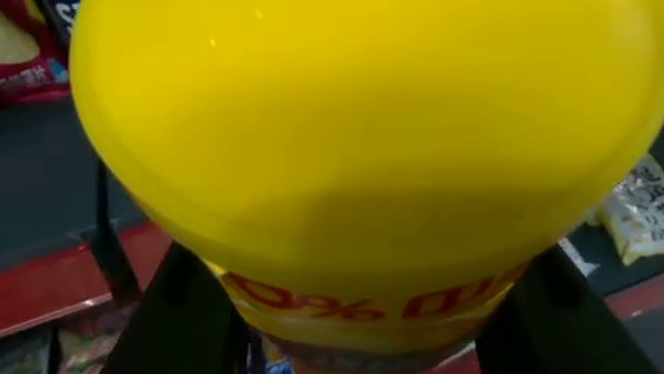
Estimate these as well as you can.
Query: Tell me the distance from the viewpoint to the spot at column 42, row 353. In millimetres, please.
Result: Its depth is about 684 millimetres.
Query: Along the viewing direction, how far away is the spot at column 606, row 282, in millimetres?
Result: 687 millimetres from the camera.
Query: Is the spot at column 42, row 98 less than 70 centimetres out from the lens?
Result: Yes.
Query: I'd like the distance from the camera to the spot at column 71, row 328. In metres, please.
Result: That's 0.698 metres.
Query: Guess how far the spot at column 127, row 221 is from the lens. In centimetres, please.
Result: It's about 28.5 centimetres away.
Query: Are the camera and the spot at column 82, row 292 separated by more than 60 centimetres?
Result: No.
